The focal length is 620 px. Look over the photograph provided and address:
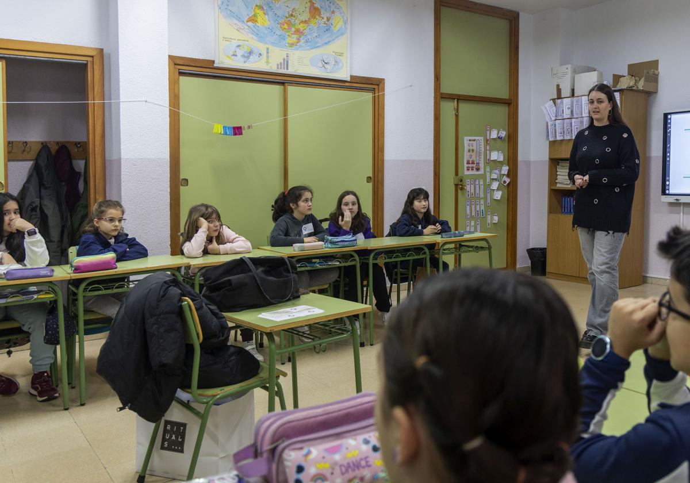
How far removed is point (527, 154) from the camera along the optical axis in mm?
7543

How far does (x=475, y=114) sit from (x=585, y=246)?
3235mm

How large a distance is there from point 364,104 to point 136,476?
439 centimetres

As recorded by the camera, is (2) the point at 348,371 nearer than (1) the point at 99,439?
No

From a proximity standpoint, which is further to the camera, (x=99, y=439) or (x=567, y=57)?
(x=567, y=57)

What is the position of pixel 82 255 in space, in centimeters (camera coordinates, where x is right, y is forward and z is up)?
(-159, 378, -9)

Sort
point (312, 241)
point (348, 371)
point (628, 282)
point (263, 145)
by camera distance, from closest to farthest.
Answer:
1. point (348, 371)
2. point (312, 241)
3. point (263, 145)
4. point (628, 282)

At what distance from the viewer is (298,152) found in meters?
5.74

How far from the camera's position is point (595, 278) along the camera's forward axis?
4.10 metres

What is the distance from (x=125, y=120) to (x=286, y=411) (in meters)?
4.03

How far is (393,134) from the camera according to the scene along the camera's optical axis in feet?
20.8

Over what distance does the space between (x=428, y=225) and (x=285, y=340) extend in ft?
6.11

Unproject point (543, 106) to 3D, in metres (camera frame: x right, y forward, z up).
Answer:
(2.28, 7.16, 1.55)

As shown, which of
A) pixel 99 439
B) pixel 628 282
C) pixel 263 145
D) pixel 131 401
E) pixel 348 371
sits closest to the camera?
pixel 131 401

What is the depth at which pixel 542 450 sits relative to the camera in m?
0.56

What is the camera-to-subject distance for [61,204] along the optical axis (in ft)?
17.5

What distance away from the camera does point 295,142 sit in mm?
5719

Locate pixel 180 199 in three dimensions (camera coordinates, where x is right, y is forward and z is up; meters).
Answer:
(-1.35, 5.11, 0.35)

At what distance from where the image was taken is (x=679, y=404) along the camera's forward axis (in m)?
1.05

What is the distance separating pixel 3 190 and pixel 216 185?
1586 mm

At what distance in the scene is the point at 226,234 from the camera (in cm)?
448

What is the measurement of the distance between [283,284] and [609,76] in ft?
18.6
